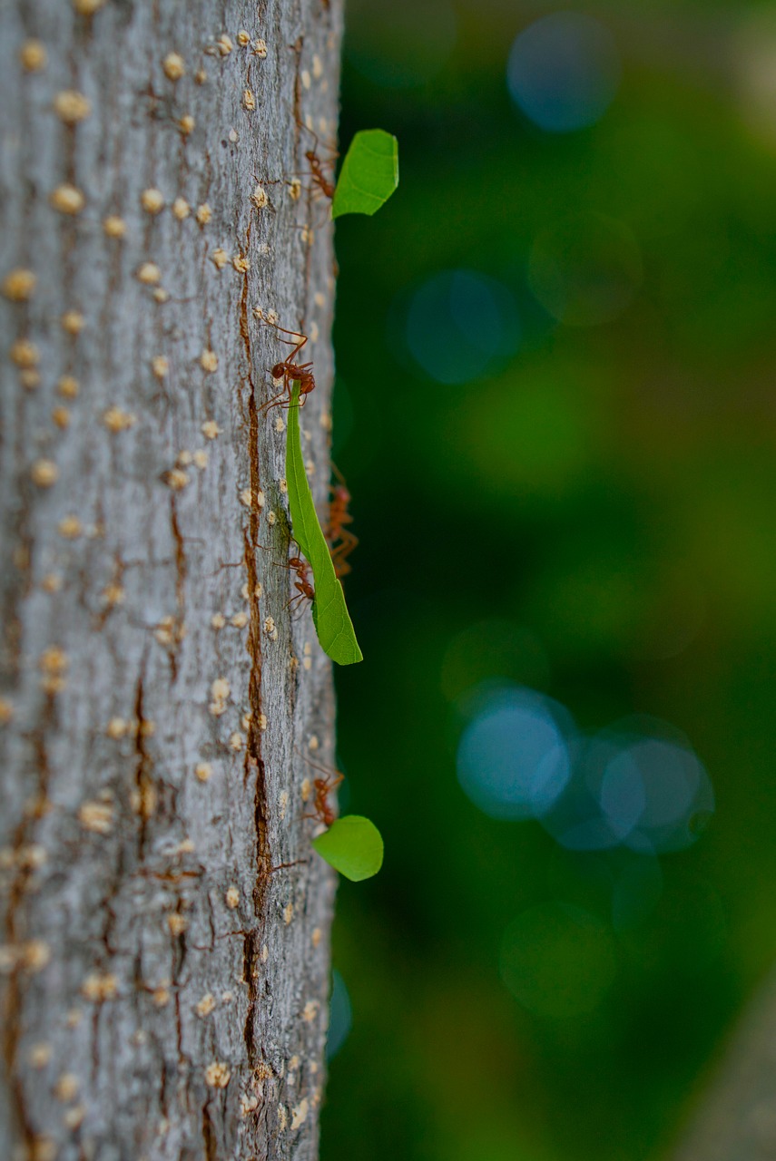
distance from the small rounded leaf piece at (368, 173) to the green leaf fragment at (316, 552)	3.4 cm
distance camera to the green leaf fragment at (316, 552)	9.0 cm
length estimate for the green leaf fragment at (316, 552)	2.4 cm
